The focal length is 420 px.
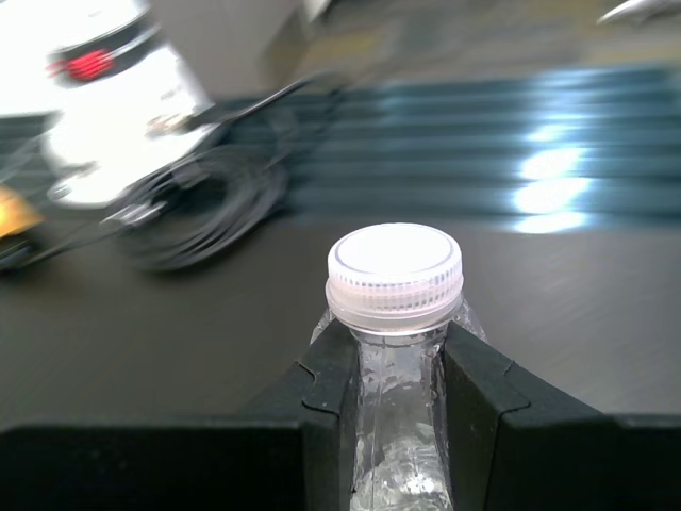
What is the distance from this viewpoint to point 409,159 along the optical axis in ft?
1.402

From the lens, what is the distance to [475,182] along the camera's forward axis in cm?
38.2

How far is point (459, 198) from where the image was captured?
372 mm

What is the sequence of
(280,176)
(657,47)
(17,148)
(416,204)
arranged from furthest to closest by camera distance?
(657,47) → (17,148) → (280,176) → (416,204)

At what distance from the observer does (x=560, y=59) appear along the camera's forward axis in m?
2.050

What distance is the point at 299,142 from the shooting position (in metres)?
0.492

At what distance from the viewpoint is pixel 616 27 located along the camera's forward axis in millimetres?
2149

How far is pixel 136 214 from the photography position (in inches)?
16.10

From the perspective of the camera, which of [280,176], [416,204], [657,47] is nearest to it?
[416,204]

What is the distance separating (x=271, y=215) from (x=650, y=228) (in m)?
0.318

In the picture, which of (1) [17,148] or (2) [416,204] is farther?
(1) [17,148]

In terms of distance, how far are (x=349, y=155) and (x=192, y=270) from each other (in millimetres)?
203

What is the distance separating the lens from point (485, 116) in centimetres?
45.2

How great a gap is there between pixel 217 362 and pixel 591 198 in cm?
32.3

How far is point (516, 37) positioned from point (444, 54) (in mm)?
406

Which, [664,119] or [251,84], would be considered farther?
[251,84]

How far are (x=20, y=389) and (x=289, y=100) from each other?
1.439 ft

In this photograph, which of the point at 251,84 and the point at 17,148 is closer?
the point at 17,148

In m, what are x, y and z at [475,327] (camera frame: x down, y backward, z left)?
(0.047, -0.278, -0.083)

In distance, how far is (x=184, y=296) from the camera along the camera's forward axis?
0.360 metres

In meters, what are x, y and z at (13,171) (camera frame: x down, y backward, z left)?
(-0.125, -0.605, 0.498)

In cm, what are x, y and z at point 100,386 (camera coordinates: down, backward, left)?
(9.9, -31.4, 19.1)

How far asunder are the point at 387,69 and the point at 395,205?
223.0 cm
